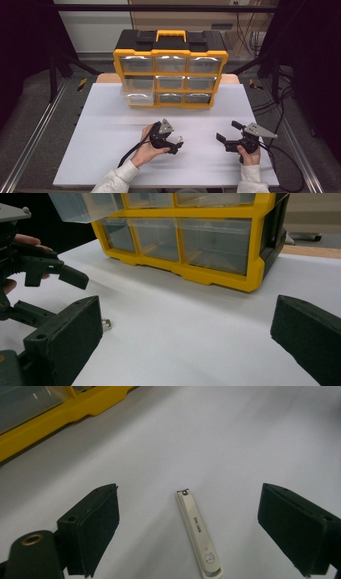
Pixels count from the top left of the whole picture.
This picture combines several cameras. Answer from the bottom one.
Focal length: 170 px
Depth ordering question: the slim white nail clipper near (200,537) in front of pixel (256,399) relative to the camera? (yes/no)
yes
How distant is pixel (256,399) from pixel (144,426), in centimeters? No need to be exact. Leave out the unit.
16
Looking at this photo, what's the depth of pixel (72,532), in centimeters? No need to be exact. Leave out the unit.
6
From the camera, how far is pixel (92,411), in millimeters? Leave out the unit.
205
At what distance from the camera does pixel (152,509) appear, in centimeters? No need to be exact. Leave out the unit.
15
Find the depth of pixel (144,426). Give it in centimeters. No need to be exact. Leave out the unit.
21
